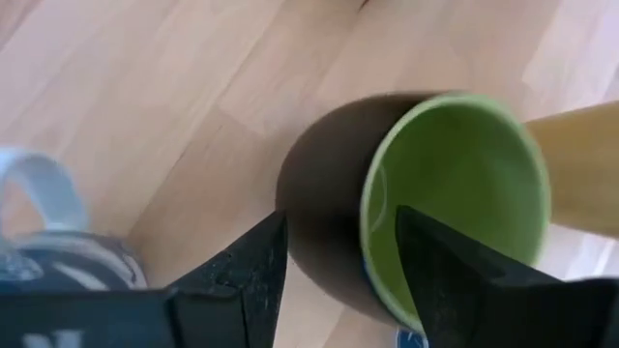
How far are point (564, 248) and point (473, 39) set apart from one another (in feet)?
0.67

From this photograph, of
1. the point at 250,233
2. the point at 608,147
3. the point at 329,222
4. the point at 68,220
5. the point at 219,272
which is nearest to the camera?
the point at 219,272

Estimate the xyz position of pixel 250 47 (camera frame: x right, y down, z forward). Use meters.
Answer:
(-0.034, -0.075, 0.183)

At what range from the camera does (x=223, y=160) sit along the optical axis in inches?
7.06

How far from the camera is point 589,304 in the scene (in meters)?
0.04

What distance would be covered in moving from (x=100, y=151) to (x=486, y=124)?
180 millimetres

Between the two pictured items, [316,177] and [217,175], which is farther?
[217,175]

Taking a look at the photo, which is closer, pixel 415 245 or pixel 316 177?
pixel 415 245

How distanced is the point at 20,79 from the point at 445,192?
0.698ft

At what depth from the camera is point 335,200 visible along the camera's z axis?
0.343 ft

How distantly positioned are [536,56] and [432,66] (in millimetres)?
110

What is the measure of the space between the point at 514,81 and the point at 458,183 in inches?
6.42

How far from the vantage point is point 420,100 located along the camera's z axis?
10.7 centimetres

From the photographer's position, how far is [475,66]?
0.24 meters

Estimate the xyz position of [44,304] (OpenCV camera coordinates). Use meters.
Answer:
(-0.030, 0.015, 0.035)

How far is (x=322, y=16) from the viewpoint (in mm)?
197

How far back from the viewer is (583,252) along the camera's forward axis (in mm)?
289

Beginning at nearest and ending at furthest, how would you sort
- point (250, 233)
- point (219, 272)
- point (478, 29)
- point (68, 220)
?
point (219, 272)
point (250, 233)
point (68, 220)
point (478, 29)

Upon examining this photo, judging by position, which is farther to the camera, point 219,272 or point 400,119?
point 400,119

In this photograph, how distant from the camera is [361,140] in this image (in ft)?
0.35

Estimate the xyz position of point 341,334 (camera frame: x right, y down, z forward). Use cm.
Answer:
(2.2, 10.7, 20.8)

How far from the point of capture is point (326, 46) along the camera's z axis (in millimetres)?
199

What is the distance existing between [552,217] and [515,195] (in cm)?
12.4
